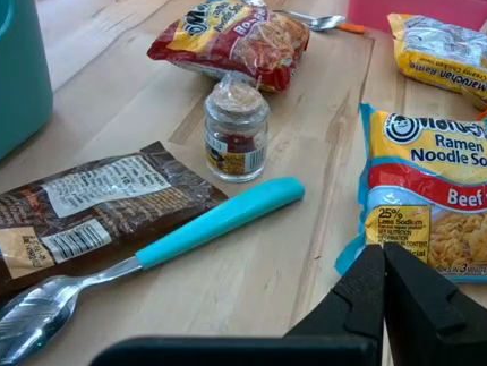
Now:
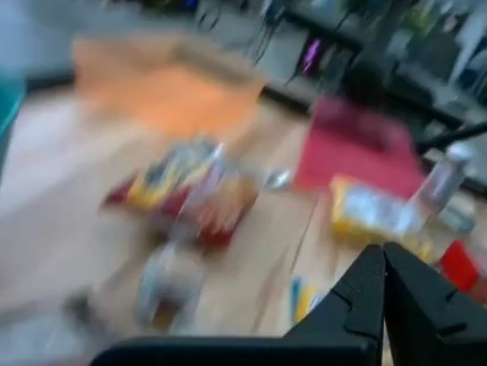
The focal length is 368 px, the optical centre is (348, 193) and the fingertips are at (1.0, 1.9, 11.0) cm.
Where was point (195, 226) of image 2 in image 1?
[248, 71]
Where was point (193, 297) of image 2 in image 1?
[260, 137]
